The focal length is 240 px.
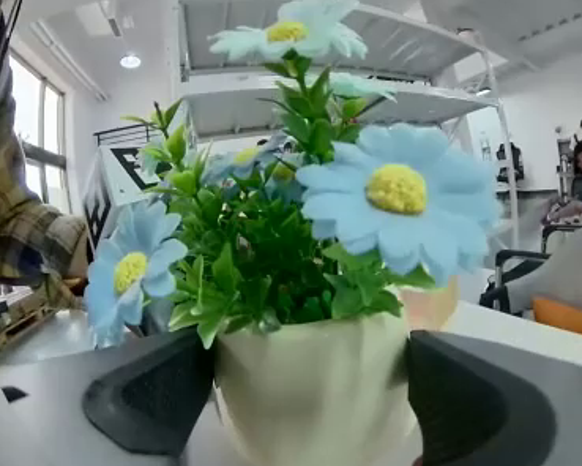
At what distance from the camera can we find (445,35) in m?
1.211

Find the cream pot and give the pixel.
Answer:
[309, 409]

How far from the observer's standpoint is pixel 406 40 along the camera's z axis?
130.2 centimetres

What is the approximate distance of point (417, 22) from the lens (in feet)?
3.600

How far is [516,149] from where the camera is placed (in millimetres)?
3308

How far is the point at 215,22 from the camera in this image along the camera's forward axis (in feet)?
3.081
